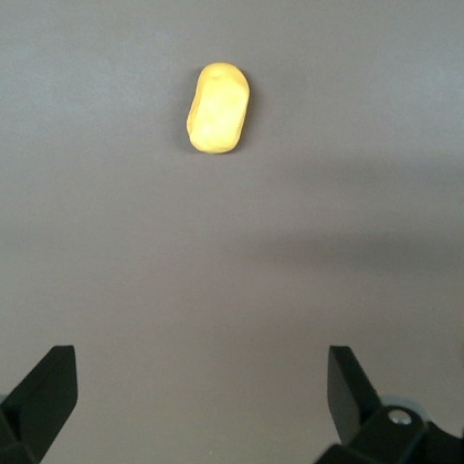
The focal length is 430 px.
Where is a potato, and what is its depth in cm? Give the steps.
Position in the image: (218, 108)
Endpoints: (208, 153), (229, 63)
Apparent span = √((229 − 208)² + (153 − 63)²) = 92 px
True span ≈ 9.2 cm
Depth = focal length × true span / apparent span = 430 × 9.2 / 92 = 43.0 cm
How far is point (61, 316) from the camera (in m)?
0.52
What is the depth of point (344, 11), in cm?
44.9
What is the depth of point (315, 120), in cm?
47.0
